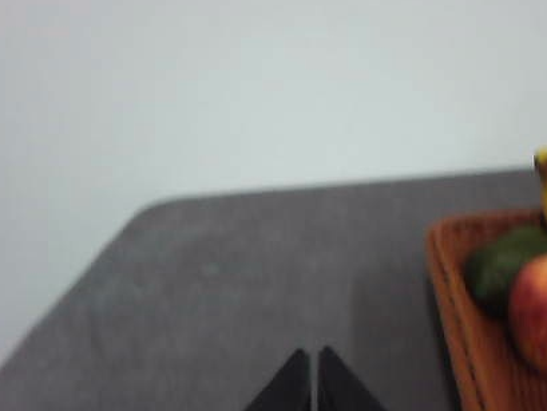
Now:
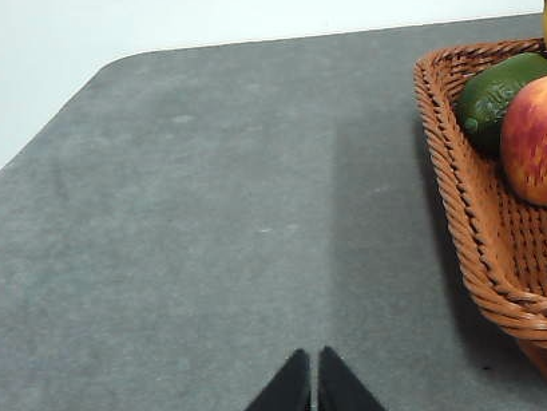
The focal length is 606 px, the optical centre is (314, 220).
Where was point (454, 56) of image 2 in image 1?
[462, 226]
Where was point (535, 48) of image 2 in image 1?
[536, 221]
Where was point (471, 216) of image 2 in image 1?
[482, 401]
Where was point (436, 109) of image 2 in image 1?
[447, 278]
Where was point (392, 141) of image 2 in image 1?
[407, 297]
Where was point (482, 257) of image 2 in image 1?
out of view
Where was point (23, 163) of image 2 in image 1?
[61, 312]
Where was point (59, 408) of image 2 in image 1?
out of view
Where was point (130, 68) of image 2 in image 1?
[161, 212]
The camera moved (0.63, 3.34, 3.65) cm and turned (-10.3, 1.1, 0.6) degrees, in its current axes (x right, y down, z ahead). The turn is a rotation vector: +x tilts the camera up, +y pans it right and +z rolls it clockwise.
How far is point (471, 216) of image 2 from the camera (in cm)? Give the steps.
In image 1: (482, 401)
Lens distortion: small
Corrected for the turn = (482, 401) rotated by (10.3, -1.1, -0.6) degrees = (465, 285)
Disparity in y = 285 - 216 = 69 px
Pixels from centre = 285 - 220 = 65 px
Depth = (focal length × move down - pixels from centre × move ahead) / disparity = (606 × 3.34 - 65 × 3.65) / 69 = (2024.04 - 237.25) / 69 = 1786.79 / 69 = 25.9 cm
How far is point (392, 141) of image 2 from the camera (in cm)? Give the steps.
In image 1: (407, 297)
Lens distortion: small
Corrected for the turn = (407, 297) rotated by (10.3, -1.1, -0.6) degrees = (395, 187)
Disparity in y = 187 - 141 = 46 px
Pixels from centre = 187 - 220 = -33 px
Depth = (focal length × move down - pixels from centre × move ahead) / disparity = (606 × 3.34 - (-33) × 3.65) / 46 = (2024.04 - (-120.45)) / 46 = 2144.49 / 46 = 46.6 cm
